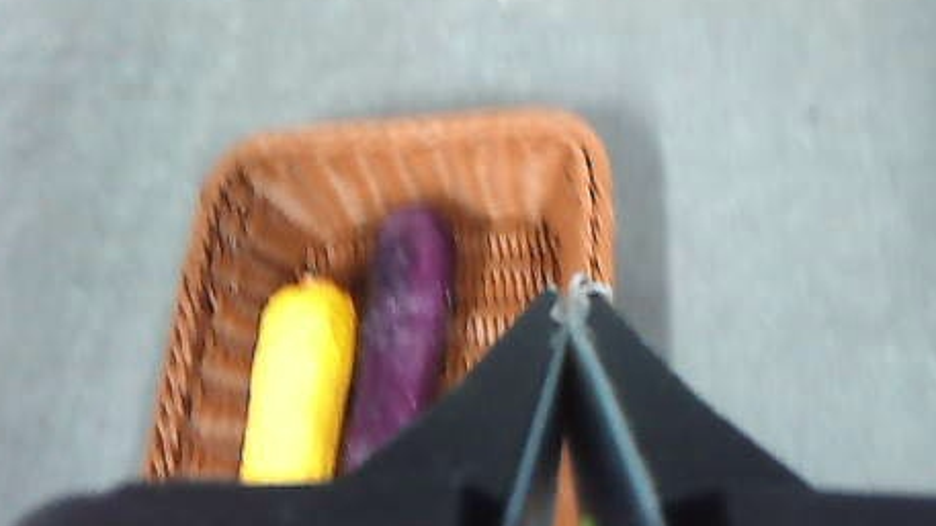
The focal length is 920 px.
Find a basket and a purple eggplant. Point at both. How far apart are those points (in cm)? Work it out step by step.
Basket: at (298, 203), depth ≈ 45.0 cm
Purple eggplant: at (410, 285), depth ≈ 41.0 cm
Difference in the image plane ≈ 7.0 cm
Depth difference = 45.0 − 41.0 = 4.0 cm
Straight-line distance = √(difference in the image plane² + depth difference²) = √(7.0² + 4.0²) = 8.1 cm
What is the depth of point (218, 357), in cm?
40.3
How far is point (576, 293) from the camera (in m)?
0.129
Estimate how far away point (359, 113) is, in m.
0.512
